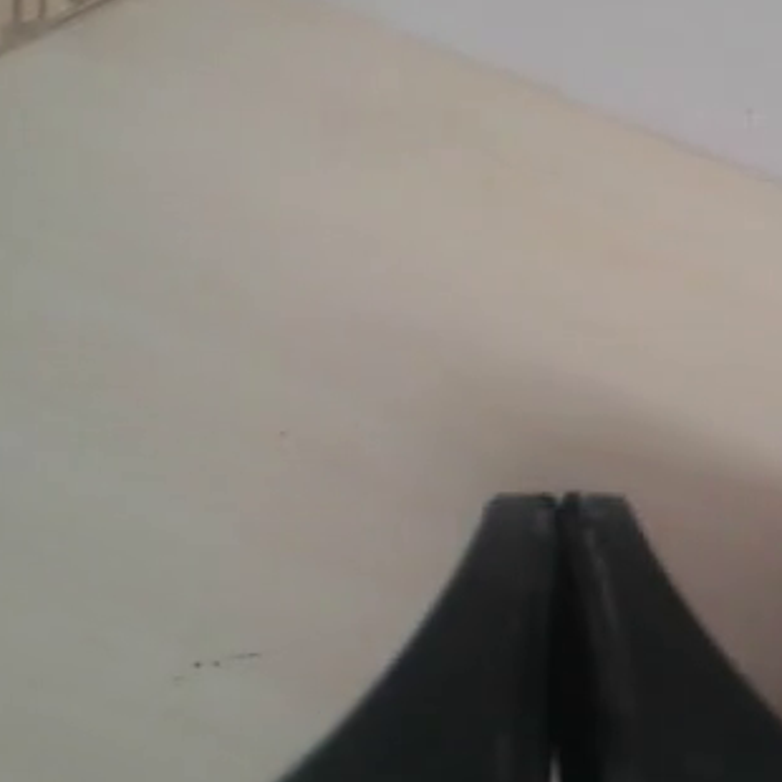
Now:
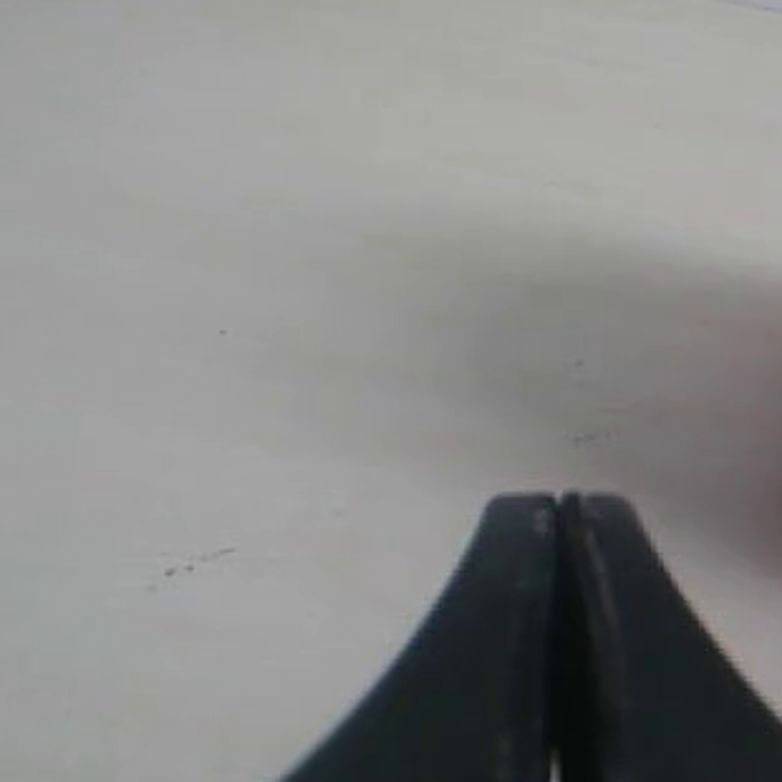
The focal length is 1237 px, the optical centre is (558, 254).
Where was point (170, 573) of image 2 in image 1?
[196, 665]
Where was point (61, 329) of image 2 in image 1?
[135, 401]
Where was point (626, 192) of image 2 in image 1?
[680, 366]
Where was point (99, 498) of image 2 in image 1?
[143, 576]
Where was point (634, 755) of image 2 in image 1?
on the gripper
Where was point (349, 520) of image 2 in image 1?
[371, 645]
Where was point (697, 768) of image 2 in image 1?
on the gripper
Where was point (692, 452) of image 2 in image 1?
hidden
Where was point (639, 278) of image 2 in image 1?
[680, 454]
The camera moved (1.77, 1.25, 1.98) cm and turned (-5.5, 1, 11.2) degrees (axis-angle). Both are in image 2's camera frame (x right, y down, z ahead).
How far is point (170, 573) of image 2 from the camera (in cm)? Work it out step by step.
Same point in image 1: (196, 665)
Lens distortion: small
Corrected for the turn = (196, 665) rotated by (5.5, -1, -11.2) degrees = (257, 601)
Parallax in x = 257 − 170 = 87 px
Pixels from centre = 257 − 558 = -301 px
Depth = (focal length × move right − pixels from centre × move ahead) / parallax = (1237 × 1.77 − (-301) × 1.98) / 87 = (2189.49 − (-595.98)) / 87 = 2785.47 / 87 = 32.0 cm
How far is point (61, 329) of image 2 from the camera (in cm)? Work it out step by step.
Same point in image 1: (135, 401)
Lens distortion: small
Corrected for the turn = (135, 401) rotated by (5.5, -1, -11.2) degrees = (140, 364)
Parallax in x = 140 − 61 = 79 px
Pixels from centre = 140 − 558 = -418 px
Depth = (focal length × move right − pixels from centre × move ahead) / parallax = (1237 × 1.77 − (-418) × 1.98) / 79 = (2189.49 − (-827.64)) / 79 = 3017.13 / 79 = 38.2 cm
